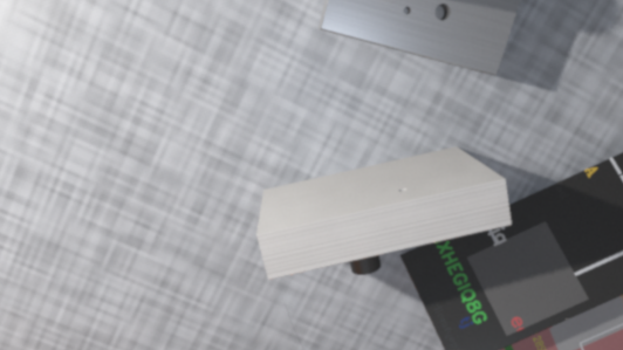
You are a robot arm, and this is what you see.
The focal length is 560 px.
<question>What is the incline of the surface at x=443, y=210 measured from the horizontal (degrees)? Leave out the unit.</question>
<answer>0</answer>
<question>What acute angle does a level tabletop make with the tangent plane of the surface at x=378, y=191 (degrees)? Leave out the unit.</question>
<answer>90</answer>
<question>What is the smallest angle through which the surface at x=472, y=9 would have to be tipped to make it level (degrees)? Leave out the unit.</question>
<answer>0</answer>
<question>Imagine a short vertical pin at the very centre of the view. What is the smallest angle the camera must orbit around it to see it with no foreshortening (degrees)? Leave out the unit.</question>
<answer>76</answer>
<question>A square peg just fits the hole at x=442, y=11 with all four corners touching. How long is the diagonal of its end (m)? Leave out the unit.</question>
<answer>0.01</answer>
